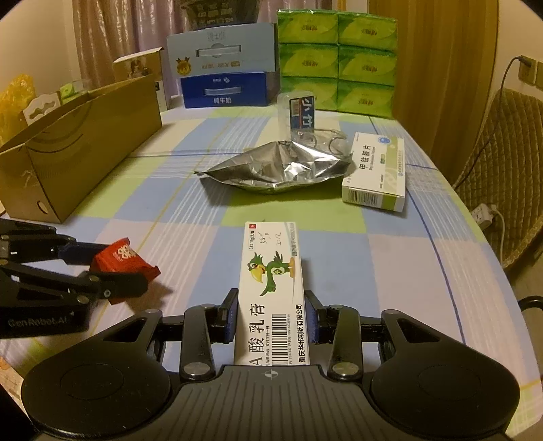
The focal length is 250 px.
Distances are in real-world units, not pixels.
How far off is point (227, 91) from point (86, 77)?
5.794 ft

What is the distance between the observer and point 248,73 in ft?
1.680

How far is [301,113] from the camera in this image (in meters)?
0.358

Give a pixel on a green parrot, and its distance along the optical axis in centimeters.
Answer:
[271,271], 14.3 centimeters

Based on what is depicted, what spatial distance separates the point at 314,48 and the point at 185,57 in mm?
314

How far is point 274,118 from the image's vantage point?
1.632 feet

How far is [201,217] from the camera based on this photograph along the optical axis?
0.871 feet

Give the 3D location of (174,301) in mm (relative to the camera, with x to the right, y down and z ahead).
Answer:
(-77, 54, 188)

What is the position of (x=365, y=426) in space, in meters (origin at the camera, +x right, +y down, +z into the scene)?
(0.019, 0.038, 0.037)

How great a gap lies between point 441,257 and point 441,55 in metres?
0.770

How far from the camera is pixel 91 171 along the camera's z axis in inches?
12.39

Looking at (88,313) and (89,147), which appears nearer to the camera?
(88,313)

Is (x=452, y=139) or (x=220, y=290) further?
(x=452, y=139)

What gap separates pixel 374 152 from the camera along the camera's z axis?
0.289 metres

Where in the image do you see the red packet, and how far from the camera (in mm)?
(124, 259), 169 mm

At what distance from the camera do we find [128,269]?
16.4 centimetres

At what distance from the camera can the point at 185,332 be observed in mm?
75

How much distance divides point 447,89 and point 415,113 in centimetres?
15.9

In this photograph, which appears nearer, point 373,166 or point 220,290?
point 220,290
